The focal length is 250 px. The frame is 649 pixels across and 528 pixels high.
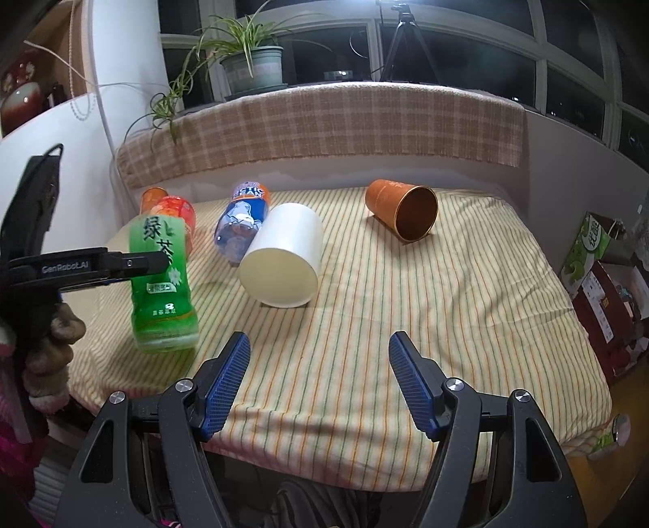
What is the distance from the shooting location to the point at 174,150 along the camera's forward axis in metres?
0.432

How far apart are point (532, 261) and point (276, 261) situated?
0.320 meters

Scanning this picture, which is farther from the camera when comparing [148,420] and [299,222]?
[299,222]

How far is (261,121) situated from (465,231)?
0.380 metres

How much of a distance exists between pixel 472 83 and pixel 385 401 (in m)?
1.329

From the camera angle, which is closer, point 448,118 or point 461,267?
point 461,267

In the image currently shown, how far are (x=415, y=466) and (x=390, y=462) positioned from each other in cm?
1.9

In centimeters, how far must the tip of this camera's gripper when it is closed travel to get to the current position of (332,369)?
7.4

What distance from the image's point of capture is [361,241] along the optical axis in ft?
1.018

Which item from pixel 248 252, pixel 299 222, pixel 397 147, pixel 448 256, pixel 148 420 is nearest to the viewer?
pixel 148 420

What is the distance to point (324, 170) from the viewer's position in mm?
441

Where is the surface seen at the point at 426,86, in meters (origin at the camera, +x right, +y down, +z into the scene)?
(0.178, -0.305, 0.306)

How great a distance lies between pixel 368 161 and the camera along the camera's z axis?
1.363ft

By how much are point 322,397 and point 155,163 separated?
0.594 meters

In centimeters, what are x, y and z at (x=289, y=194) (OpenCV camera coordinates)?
(-5.5, -13.8, 44.3)

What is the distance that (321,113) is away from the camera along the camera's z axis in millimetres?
362

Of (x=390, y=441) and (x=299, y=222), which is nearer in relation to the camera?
(x=390, y=441)

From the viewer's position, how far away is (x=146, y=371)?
0.191m

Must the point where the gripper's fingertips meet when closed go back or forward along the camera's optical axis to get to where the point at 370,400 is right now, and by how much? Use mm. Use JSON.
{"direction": "forward", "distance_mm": 35}

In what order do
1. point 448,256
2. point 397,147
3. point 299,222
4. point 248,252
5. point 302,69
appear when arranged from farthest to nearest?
point 302,69 > point 397,147 > point 448,256 > point 299,222 > point 248,252

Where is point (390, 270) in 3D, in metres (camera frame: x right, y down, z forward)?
(0.077, 0.001, 0.266)

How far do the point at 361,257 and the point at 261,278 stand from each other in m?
0.124

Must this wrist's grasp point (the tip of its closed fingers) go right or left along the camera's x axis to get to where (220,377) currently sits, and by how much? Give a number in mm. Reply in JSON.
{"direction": "left", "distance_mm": 37}

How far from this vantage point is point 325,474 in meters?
0.133

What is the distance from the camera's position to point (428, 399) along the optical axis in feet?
0.222

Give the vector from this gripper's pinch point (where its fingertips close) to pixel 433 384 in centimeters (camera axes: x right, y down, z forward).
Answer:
(3.8, 0.3, -5.6)

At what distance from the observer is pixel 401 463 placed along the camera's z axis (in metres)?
0.124
